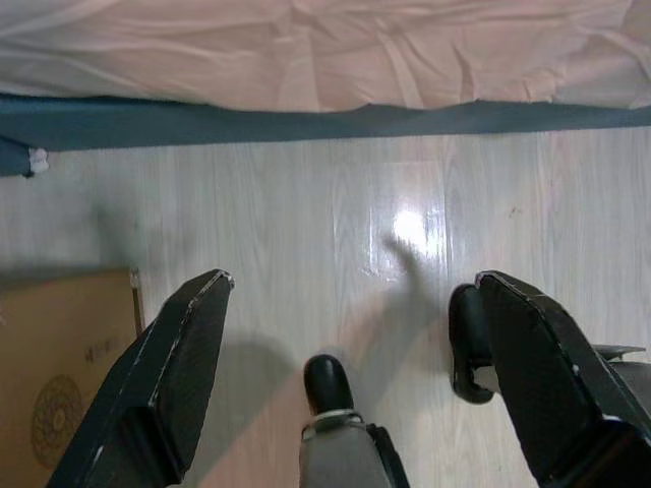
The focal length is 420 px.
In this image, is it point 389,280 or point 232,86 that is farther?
point 389,280

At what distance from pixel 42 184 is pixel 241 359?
425 mm

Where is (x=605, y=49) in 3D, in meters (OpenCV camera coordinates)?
(0.234, -0.164, 0.350)

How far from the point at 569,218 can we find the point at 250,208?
535mm

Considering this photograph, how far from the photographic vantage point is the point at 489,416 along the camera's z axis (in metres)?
0.689

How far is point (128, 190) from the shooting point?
672 millimetres

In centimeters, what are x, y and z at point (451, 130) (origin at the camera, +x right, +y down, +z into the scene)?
(18.5, -17.0, 62.8)

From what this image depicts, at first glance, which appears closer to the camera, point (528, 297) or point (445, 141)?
point (528, 297)

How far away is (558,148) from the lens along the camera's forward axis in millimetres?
701

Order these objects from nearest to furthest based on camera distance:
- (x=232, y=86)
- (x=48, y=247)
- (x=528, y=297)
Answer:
(x=528, y=297) < (x=232, y=86) < (x=48, y=247)

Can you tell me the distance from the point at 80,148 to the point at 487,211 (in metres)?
0.660

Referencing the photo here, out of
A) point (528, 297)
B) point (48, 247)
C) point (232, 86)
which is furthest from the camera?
point (48, 247)

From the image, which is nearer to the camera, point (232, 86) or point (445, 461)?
point (232, 86)

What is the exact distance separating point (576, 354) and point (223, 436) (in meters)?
0.694

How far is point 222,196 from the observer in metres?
0.679

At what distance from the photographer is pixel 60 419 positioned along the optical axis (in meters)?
0.415

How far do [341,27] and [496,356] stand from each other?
0.287 metres

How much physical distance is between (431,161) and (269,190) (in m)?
0.274

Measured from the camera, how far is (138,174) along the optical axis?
67.4 cm

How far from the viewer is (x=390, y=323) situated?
68.2cm

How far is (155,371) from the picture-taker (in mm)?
71

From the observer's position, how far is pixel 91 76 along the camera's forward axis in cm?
36.8

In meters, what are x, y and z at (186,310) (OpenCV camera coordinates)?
(-0.029, 0.014, 0.084)
